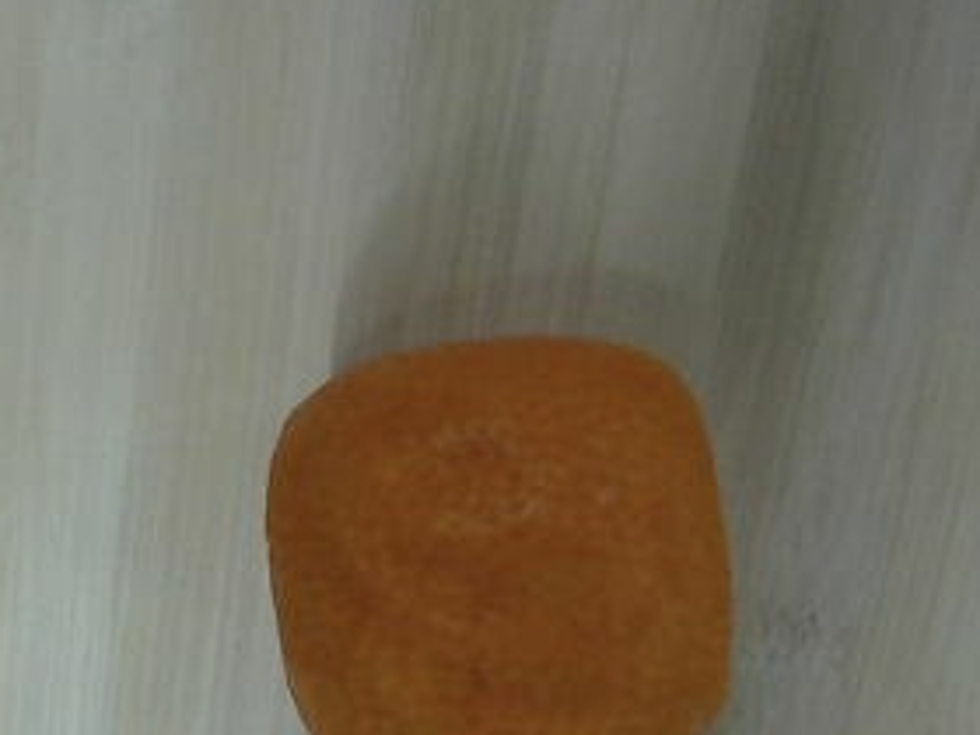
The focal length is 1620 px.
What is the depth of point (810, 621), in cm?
25.3
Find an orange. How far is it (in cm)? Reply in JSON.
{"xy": [498, 533], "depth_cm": 19.8}
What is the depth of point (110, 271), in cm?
23.2
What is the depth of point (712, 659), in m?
0.214
